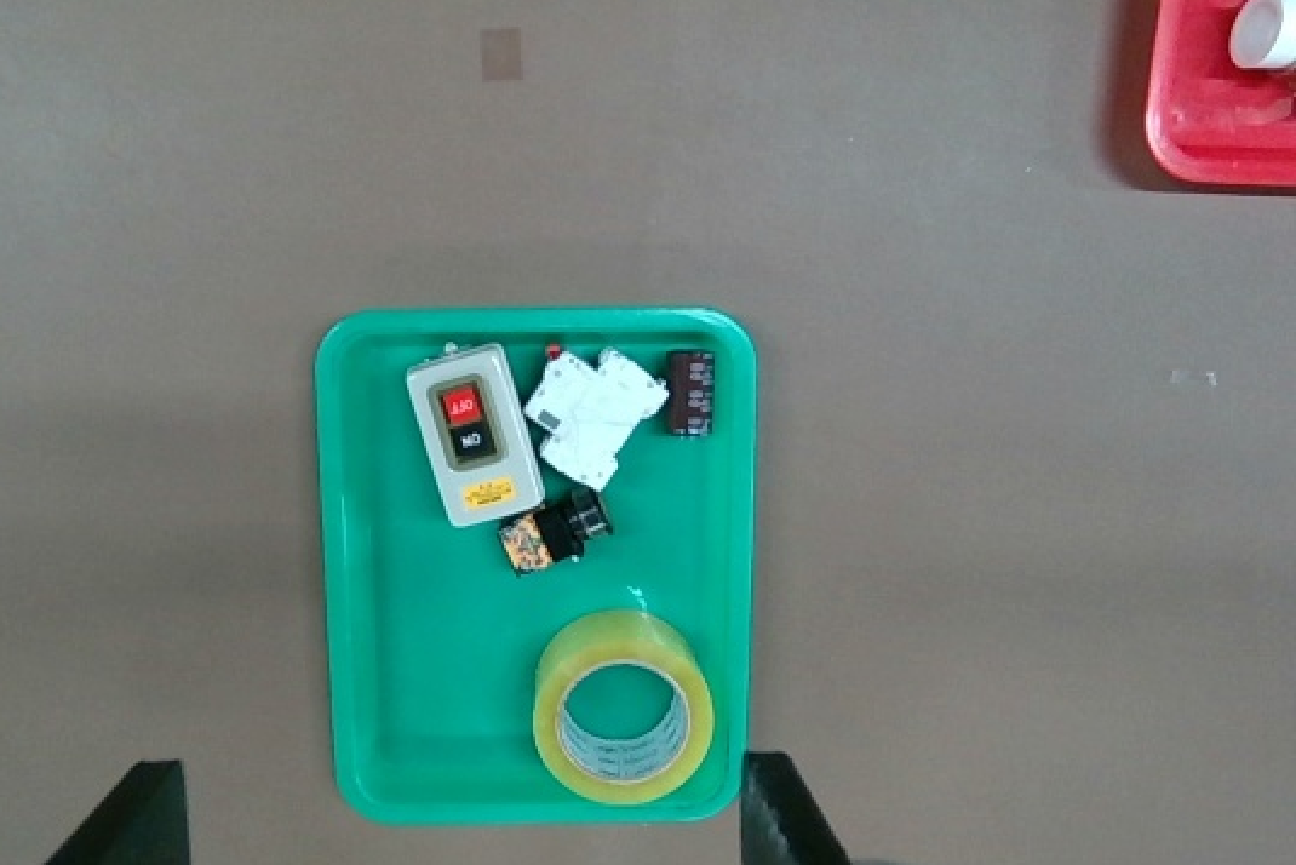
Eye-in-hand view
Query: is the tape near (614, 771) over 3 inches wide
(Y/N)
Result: Y
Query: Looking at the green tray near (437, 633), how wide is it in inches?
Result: 10.5
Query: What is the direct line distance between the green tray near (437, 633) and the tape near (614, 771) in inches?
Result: 5.6
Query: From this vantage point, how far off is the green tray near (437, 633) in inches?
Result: 24.3
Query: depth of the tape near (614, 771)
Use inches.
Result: 23.0
